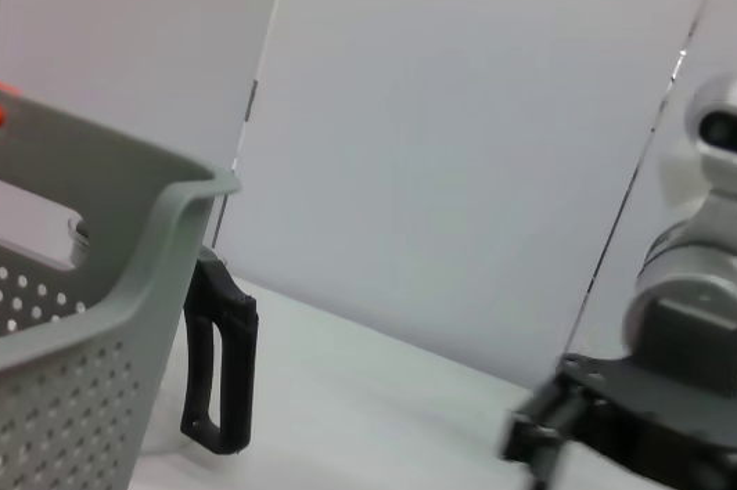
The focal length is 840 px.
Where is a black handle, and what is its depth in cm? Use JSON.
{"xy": [216, 301], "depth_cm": 46.3}
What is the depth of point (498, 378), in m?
0.894
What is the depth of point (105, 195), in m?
0.341
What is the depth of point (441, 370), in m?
0.825
